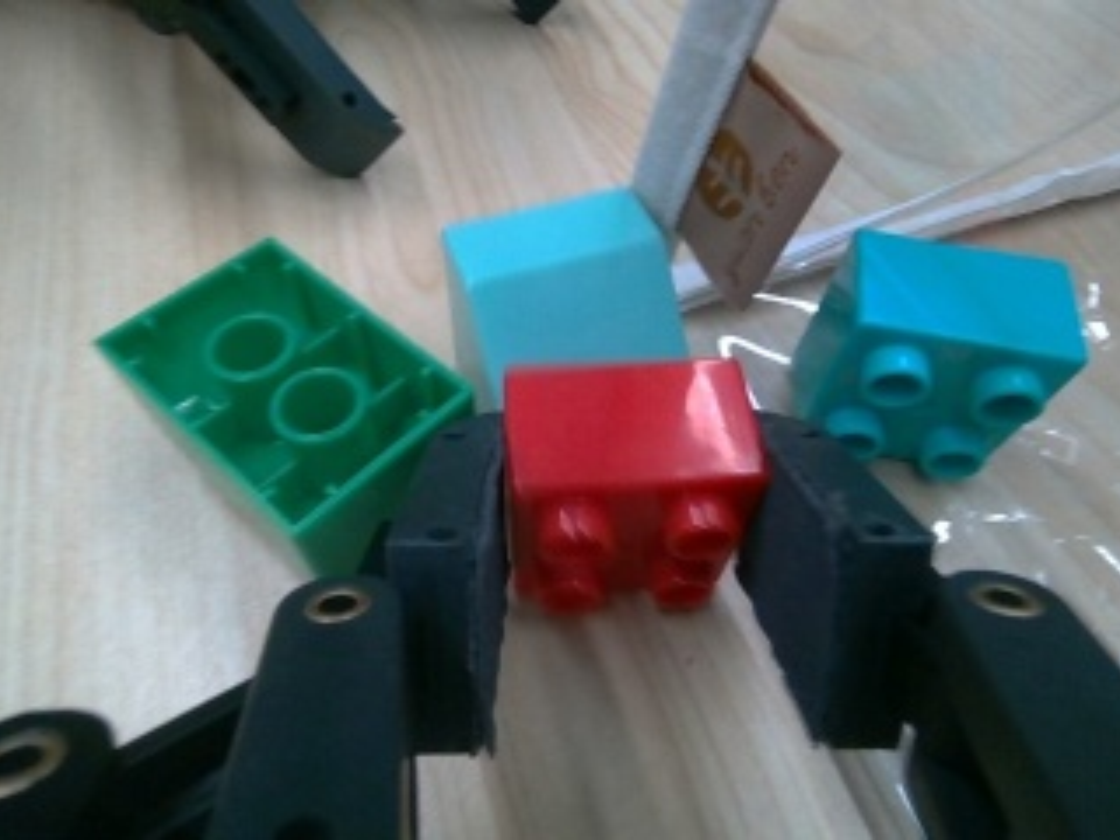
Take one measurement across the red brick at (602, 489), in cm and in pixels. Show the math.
True span ≈ 2.6 cm
Opposite edges: (511, 494), (763, 482)
Apparent span = √((763 - 511)² + (494 - 482)²) = 252 px
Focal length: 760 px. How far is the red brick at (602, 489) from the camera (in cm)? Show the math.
Distance = focal length · true span / apparent span = 760 · 2.6 / 252 = 7.8 cm
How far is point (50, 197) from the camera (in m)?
0.166
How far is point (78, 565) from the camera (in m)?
0.116
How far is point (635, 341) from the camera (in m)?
0.110
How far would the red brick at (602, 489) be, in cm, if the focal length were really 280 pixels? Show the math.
Distance = focal length · true span / apparent span = 280 · 2.6 / 252 = 2.9 cm
